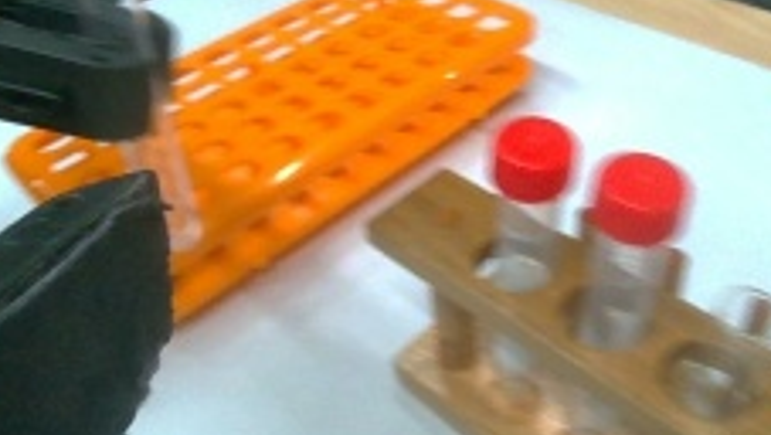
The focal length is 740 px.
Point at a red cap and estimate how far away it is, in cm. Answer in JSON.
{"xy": [534, 137], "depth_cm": 17.5}
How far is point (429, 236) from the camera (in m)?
0.22
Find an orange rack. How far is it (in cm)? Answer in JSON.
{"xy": [348, 83], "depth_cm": 35.7}
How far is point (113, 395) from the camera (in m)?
0.08
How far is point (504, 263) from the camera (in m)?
0.20
